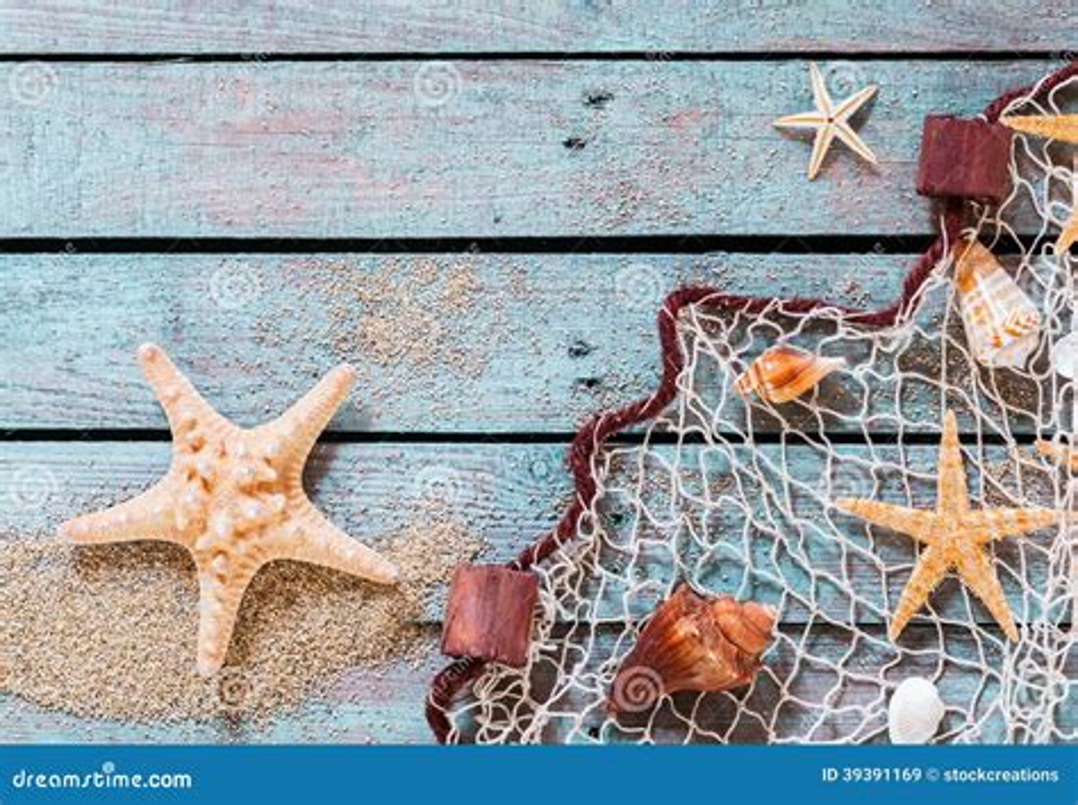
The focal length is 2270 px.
The estimated depth of the spot at pixel (205,462) from the camera is 0.994 m.
The conch shell seen at (692,649) appears at a camera distance of 0.976 m.
The camera is separated from the spot at pixel (23,635) by 1.016 m.
The camera's distance to the large pale starfish seen at (233,499) comes out to 0.991 m.
